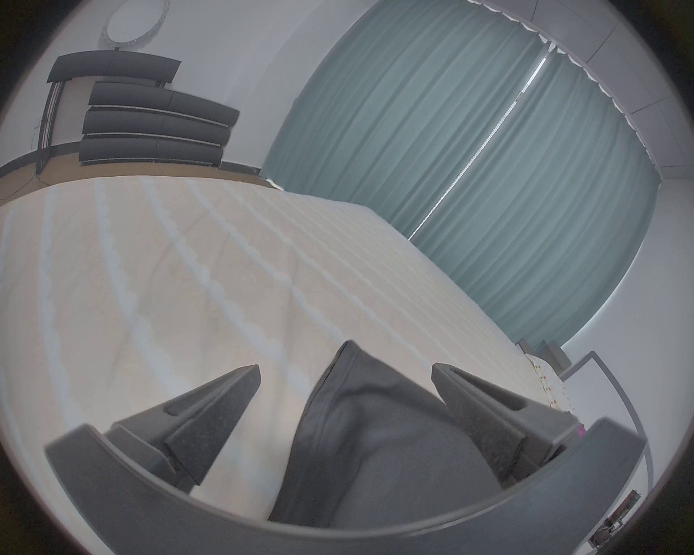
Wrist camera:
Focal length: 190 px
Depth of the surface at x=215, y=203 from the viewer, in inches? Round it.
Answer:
10
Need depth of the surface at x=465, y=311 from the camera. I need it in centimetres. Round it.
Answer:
66
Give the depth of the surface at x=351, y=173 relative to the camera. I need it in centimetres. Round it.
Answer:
138
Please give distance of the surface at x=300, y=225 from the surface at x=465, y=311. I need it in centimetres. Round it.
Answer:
67
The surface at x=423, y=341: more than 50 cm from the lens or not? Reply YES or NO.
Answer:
NO
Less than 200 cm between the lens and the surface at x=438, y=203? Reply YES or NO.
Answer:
YES
